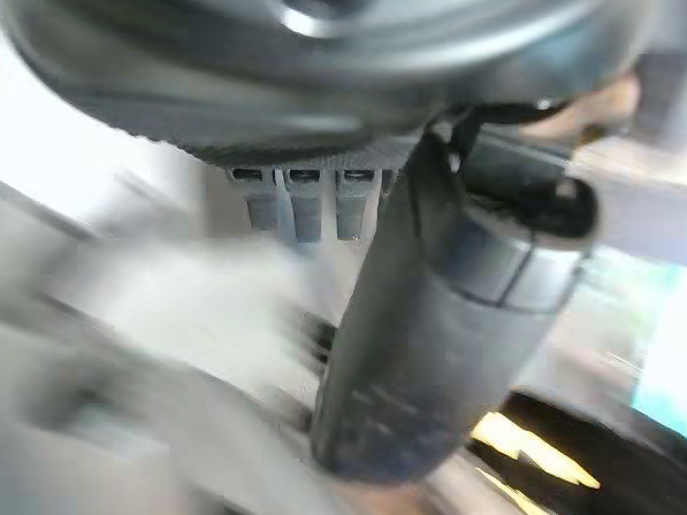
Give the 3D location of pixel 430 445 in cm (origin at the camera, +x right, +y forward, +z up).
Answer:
(1.8, 7.0, -3.9)

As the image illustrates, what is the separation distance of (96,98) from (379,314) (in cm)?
5.2

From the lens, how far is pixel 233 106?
0.160 feet

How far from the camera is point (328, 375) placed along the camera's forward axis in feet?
0.263

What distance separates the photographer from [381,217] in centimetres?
6.8

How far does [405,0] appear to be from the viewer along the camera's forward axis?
1.43 inches

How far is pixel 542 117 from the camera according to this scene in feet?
0.153

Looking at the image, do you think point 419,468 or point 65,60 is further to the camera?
point 419,468

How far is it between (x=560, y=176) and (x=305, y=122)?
37mm

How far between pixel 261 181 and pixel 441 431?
0.321 ft

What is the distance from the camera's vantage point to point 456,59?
40 millimetres

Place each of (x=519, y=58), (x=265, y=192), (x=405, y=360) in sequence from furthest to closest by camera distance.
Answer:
(x=265, y=192) → (x=405, y=360) → (x=519, y=58)

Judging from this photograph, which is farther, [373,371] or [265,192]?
[265,192]

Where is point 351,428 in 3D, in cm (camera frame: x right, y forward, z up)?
(0.2, 7.5, -3.7)

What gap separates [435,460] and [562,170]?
62mm

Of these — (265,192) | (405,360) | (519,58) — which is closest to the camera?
(519,58)

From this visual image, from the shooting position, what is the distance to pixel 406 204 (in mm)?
57

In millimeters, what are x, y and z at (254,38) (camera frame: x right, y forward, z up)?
(-10, 39, 24)

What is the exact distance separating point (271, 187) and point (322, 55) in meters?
0.103

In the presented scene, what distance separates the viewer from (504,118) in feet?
0.155

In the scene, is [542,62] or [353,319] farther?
[353,319]

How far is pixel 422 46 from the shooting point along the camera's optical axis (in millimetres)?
39

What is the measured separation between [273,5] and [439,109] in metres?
0.022
